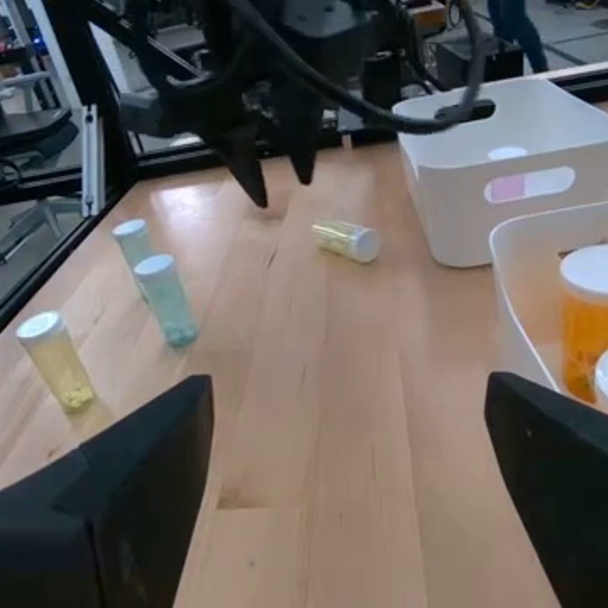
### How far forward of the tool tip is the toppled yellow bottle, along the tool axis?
Along the gripper's pointing direction, the toppled yellow bottle lies ahead of the fingertips by 33.9 cm.

